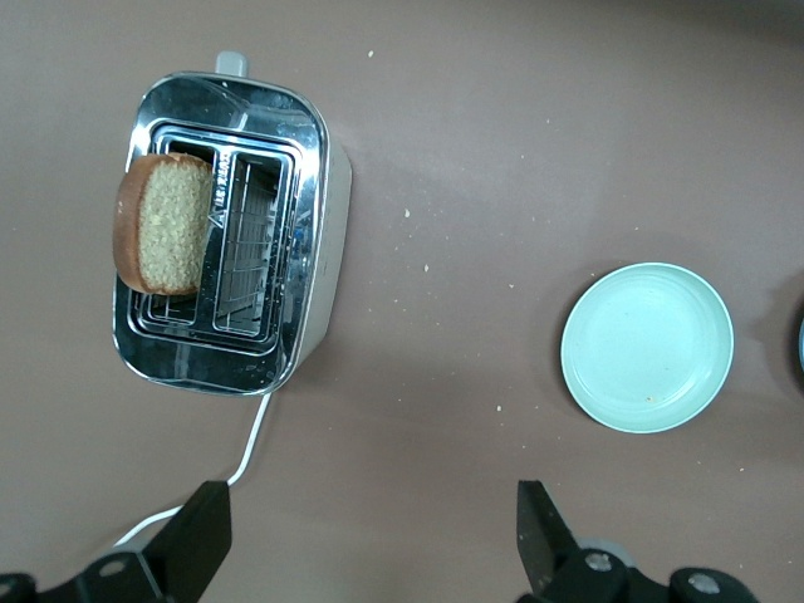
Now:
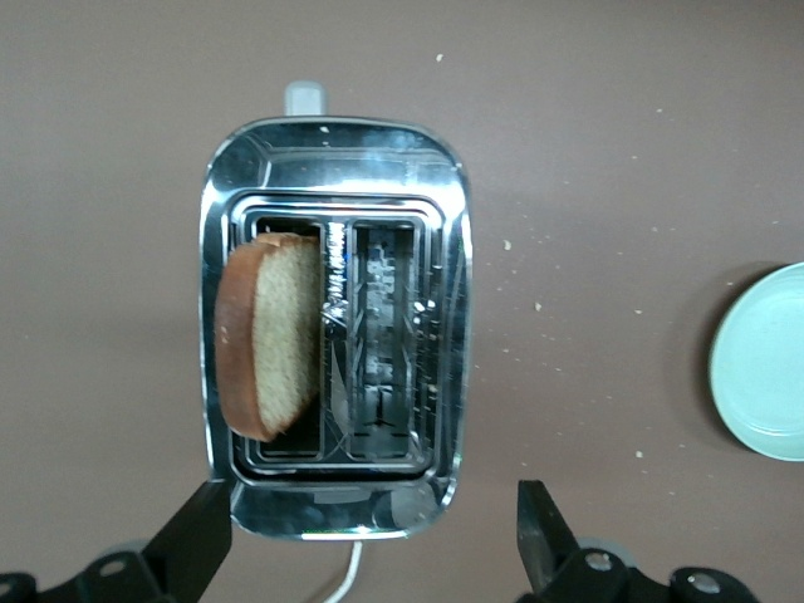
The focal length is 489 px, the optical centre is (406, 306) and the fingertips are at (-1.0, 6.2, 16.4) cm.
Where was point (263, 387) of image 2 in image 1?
[147, 252]
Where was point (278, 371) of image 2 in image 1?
[164, 248]
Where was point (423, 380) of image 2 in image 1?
[275, 278]
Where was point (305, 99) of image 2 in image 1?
[231, 65]
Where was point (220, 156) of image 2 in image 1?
[150, 92]
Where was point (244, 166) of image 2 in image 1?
[165, 102]
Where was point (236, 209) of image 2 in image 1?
[157, 132]
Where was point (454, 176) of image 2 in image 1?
[313, 131]
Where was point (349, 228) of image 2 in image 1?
[234, 157]
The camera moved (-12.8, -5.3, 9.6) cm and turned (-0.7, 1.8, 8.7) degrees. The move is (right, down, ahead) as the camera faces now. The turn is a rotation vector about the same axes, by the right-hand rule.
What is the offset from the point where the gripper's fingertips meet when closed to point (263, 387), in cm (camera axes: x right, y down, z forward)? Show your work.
Same point in image 1: (147, 252)
Lens distortion: small
Corrected for the turn = (147, 252) rotated by (0.7, -1.8, -8.7) degrees = (121, 287)
Disparity in x = 121 - 263 = -142 px
Pixels from centre = 121 - 406 = -285 px
Depth = (focal length * move right - pixels from centre * move ahead) / disparity = (489 * (-12.8) - (-285) * 9.6) / (-142) = (-6259.2 - (-2736)) / (-142) = -3523.2 / (-142) = 24.8 cm
Right of the camera = (x - centre x) * depth / focal length = (263 - 406) * 24.8 / 489 = -7.3 cm
Down from the camera = (y - centre y) * depth / focal length = (387 - 306) * 24.8 / 489 = 4.1 cm
Offset = (right, down, depth) - fingertips = (-7.3, 4.1, 24.8) - (-1.0, 6.2, 16.4) = (-6.3, -2.1, 8.4) cm
Is that point where the fingertips would close? no
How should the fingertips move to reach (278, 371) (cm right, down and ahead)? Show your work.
Same point in image 1: (164, 248)
Lens distortion: small
Corrected for the turn = (164, 248) rotated by (0.7, -1.8, -8.7) degrees = (138, 280)
Disparity in x = 138 - 278 = -140 px
Pixels from centre = 138 - 406 = -268 px
Depth = (focal length * move right - pixels from centre * move ahead) / disparity = (489 * (-12.8) - (-268) * 9.6) / (-140) = (-6259.2 - (-2572.8)) / (-140) = -3686.4 / (-140) = 26.3 cm
Right of the camera = (x - centre x) * depth / focal length = (278 - 406) * 26.3 / 489 = -6.9 cm
Down from the camera = (y - centre y) * depth / focal length = (371 - 306) * 26.3 / 489 = 3.5 cm
Offset = (right, down, depth) - fingertips = (-6.9, 3.5, 26.3) - (-1.0, 6.2, 16.4) = (-5.9, -2.7, 9.9) cm
Is that point where the fingertips would close? no
